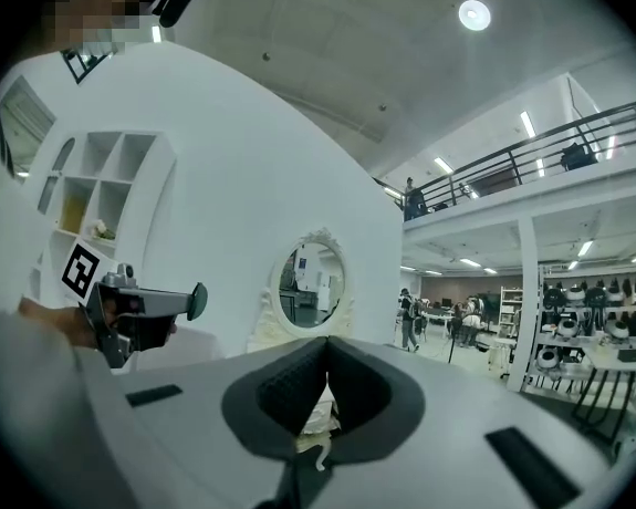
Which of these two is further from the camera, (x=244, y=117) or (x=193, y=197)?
(x=244, y=117)

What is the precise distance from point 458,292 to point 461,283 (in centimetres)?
38.1

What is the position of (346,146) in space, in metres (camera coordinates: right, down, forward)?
(0.922, -3.619, 4.988)

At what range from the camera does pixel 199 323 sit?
78.5 centimetres

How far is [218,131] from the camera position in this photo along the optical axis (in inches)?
35.52

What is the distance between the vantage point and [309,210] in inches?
43.41

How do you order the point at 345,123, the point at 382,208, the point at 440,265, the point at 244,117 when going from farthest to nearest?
the point at 440,265, the point at 345,123, the point at 382,208, the point at 244,117

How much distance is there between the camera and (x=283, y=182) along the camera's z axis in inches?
41.55

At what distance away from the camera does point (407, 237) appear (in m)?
3.463

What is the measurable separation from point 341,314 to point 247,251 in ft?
2.415

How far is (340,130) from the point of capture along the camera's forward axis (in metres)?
4.499

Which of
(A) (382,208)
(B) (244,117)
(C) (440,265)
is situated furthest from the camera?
(C) (440,265)

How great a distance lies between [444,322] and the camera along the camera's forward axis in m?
4.896

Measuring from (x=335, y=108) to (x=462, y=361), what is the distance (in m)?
7.116

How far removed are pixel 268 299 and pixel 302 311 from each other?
24.0 centimetres

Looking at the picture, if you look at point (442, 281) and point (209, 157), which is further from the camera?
point (442, 281)

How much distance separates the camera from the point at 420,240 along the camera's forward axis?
123.80 inches

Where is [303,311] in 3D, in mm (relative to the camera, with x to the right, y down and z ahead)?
(-95, 369, 1050)

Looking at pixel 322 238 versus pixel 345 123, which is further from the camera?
pixel 345 123

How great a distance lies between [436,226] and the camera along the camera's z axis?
9.070 feet

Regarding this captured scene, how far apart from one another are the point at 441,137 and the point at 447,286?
556.0cm

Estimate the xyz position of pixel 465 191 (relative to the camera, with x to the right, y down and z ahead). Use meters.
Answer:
(2.887, -1.259, 2.507)

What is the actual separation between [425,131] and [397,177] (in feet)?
7.832
